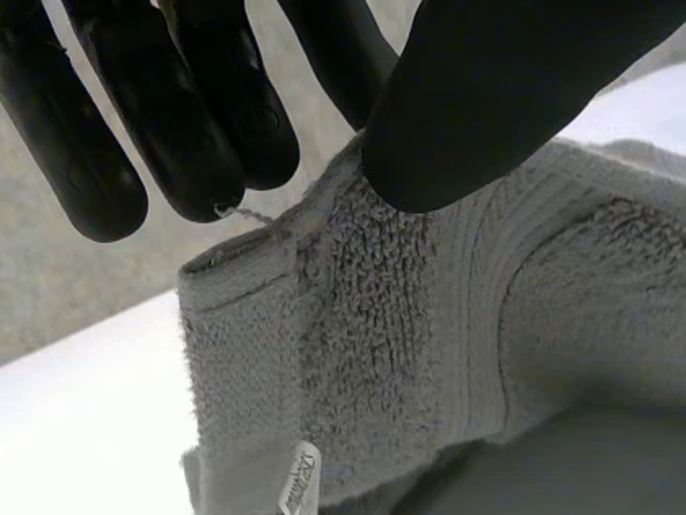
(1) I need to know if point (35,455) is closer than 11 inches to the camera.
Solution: nope
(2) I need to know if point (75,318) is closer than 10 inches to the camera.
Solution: nope
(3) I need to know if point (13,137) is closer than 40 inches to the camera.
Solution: yep
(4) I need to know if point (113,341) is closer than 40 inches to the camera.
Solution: yep
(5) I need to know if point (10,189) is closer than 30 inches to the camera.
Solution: yep
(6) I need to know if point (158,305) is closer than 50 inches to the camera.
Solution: yep
